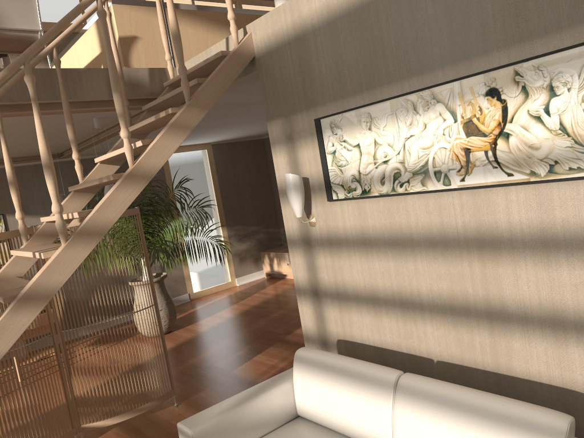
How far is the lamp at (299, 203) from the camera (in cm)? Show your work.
Opposite edges: (292, 173), (311, 226)
True size ≈ 34.1 cm
Apparent size = √((311 - 292)² + (226 - 173)²) = 56 px
Focal length ≈ 510 px
Distance = focal length · true size / apparent size = 510 · 34.1 / 56 = 310.6 cm
